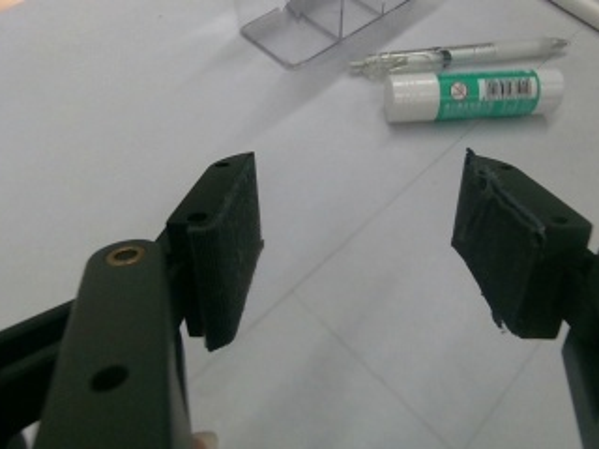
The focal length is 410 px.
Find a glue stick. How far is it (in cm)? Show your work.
Pixel: (425, 98)
Opposite edges: (385, 98), (563, 91)
Apparent size = √((563 − 385)² + (98 − 91)²) = 178 px
Real size ≈ 9.7 cm
Depth = focal length × real size ÷ apparent size = 410 × 9.7 ÷ 178 = 22.3 cm
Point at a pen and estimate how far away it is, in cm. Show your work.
Pixel: (429, 60)
Opposite edges: (352, 69), (566, 41)
Apparent size = √((566 − 352)² + (69 − 41)²) = 216 px
Real size ≈ 14.2 cm
Depth = focal length × real size ÷ apparent size = 410 × 14.2 ÷ 216 = 27.0 cm
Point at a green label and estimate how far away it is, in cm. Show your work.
Pixel: (489, 94)
Opposite edges: (440, 96), (539, 93)
Apparent size = √((539 − 440)² + (96 − 93)²) = 99 px
Real size ≈ 5.5 cm
Depth = focal length × real size ÷ apparent size = 410 × 5.5 ÷ 99 = 22.8 cm
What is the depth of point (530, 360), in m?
0.170
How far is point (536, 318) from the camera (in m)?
0.086
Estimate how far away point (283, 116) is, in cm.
23.6
